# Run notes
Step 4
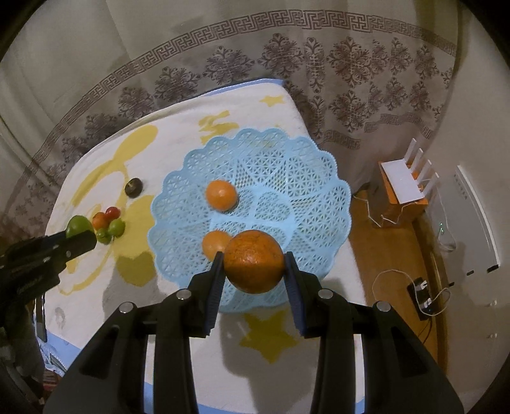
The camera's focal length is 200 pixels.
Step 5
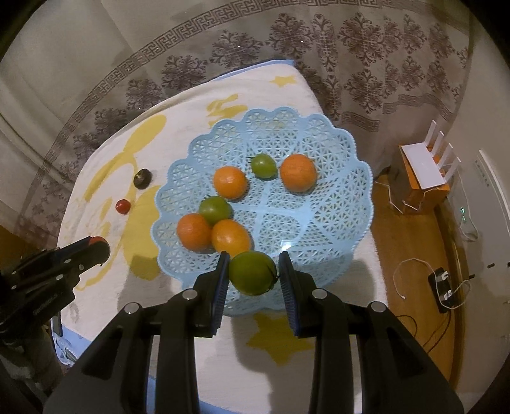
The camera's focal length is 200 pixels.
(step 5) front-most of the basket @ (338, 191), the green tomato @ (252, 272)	The green tomato.
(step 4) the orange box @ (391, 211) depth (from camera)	70.3 centimetres.
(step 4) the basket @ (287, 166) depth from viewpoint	24.0 centimetres.
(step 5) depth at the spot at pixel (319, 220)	18.2 centimetres.
